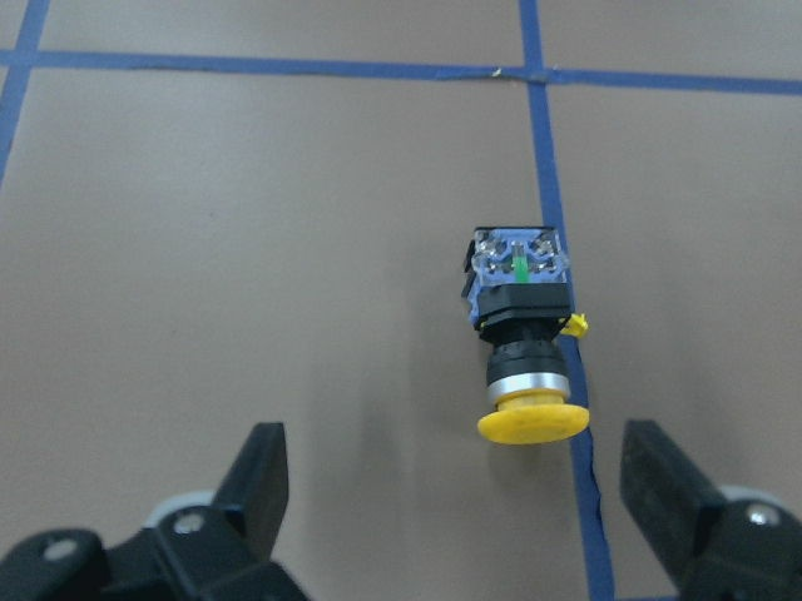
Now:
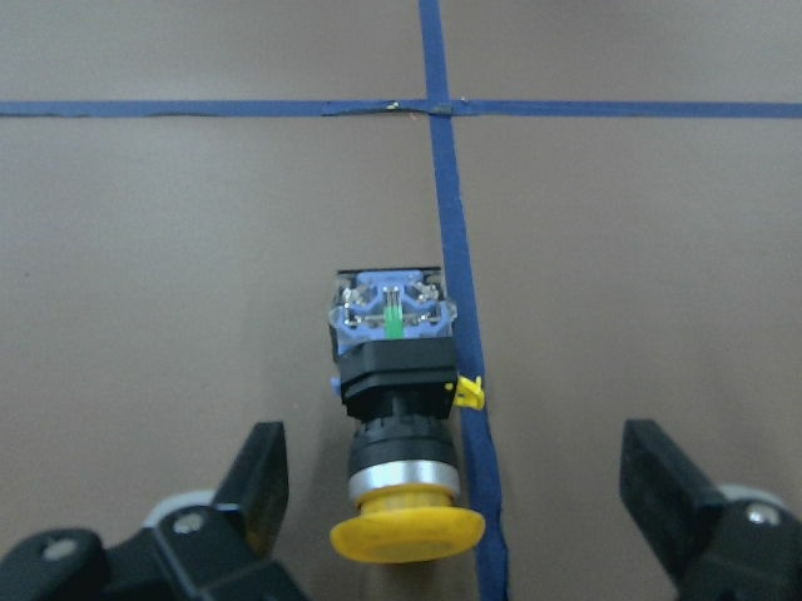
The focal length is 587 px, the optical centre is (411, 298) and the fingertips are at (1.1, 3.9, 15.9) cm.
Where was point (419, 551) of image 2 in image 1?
[539, 436]
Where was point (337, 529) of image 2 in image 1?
[483, 420]
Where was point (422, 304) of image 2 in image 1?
[541, 256]
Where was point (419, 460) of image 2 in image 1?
[543, 372]
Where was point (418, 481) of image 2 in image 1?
[542, 387]
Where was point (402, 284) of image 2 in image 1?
[526, 240]
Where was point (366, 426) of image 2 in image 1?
[504, 347]
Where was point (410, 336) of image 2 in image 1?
[534, 281]
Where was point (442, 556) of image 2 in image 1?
[559, 439]
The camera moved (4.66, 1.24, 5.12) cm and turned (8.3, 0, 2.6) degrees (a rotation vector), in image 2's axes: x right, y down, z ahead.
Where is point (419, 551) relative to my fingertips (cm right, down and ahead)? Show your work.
In image 1: (539, 436)
Lens distortion: small
Without the rotation = (539, 436) rotated by (-8.3, 0, -2.6) degrees = (553, 523)
Disparity in x = 553 - 419 = 134 px
Pixels from centre = 553 - 411 = 142 px
Depth = (focal length × move right - pixels from centre × move ahead) / disparity = (587 × 4.66 - 142 × 5.12) / 134 = (2735.42 - 727.04) / 134 = 2008.38 / 134 = 15.0 cm
Right of the camera = (x - centre x) × depth / focal length = (419 - 411) × 15.0 / 587 = 0.2 cm
Down from the camera = (y - centre y) × depth / focal length = (551 - 298) × 15.0 / 587 = 6.5 cm
From the fingertips = (right, down, depth) - fingertips = (0.2, 6.5, 15.0) - (1.1, 3.9, 15.9) = (-0.9, 2.6, -0.9) cm
Between the fingers? no
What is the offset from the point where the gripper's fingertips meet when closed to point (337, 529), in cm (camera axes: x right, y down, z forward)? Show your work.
In image 1: (483, 420)
Lens distortion: small
Without the rotation = (483, 420) rotated by (-8.3, 0, -2.6) degrees = (494, 508)
Disparity in x = 494 - 337 = 157 px
Pixels from centre = 494 - 411 = 83 px
Depth = (focal length × move right - pixels from centre × move ahead) / disparity = (587 × 4.66 - 83 × 5.12) / 157 = (2735.42 - 424.96) / 157 = 2310.46 / 157 = 14.7 cm
Right of the camera = (x - centre x) × depth / focal length = (337 - 411) × 14.7 / 587 = -1.9 cm
Down from the camera = (y - centre y) × depth / focal length = (529 - 298) × 14.7 / 587 = 5.8 cm
From the fingertips = (right, down, depth) - fingertips = (-1.9, 5.8, 14.7) - (1.1, 3.9, 15.9) = (-3.0, 1.9, -1.2) cm
Between the fingers? maybe
